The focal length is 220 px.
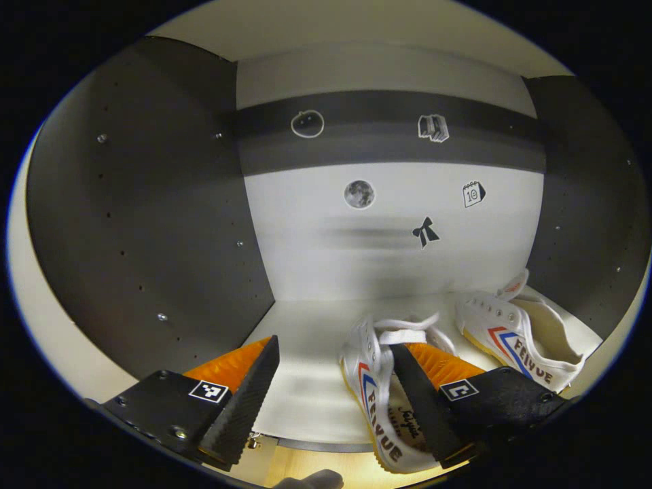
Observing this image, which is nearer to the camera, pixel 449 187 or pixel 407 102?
pixel 407 102

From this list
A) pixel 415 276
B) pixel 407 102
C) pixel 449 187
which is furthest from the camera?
pixel 415 276

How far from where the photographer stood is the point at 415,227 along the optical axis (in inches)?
11.69

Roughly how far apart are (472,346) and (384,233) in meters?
0.217

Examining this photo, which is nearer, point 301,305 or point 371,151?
point 371,151

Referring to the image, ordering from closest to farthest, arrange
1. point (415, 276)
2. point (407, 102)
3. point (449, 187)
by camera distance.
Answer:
point (407, 102)
point (449, 187)
point (415, 276)

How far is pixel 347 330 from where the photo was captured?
0.922 ft

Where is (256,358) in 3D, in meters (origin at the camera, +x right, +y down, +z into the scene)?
(-0.043, 0.077, 0.109)

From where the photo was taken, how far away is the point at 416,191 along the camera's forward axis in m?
0.271

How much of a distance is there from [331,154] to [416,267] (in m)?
0.234

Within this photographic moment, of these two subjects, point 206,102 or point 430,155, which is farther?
point 430,155

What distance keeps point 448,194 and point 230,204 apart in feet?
0.974

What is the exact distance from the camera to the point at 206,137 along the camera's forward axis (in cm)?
18.7

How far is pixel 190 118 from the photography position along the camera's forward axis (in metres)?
0.152

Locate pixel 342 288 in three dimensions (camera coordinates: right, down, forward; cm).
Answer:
(2.8, 8.4, 35.7)

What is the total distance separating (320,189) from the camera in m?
0.281

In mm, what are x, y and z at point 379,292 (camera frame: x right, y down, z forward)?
(92, 93, 355)

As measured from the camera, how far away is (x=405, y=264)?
327 millimetres

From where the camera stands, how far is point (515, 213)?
265 millimetres

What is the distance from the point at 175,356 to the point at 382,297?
326 mm

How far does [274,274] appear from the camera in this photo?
1.155ft

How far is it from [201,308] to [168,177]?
14.3 centimetres

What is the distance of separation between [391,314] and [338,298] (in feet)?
0.328
